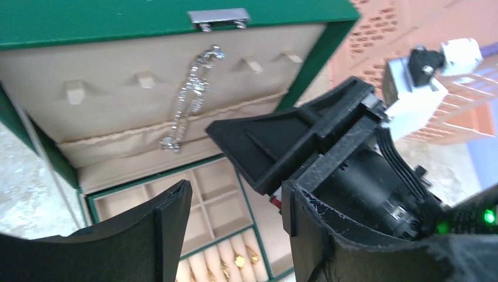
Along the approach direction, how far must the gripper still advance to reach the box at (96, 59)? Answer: 4.8 cm
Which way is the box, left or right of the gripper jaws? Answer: left
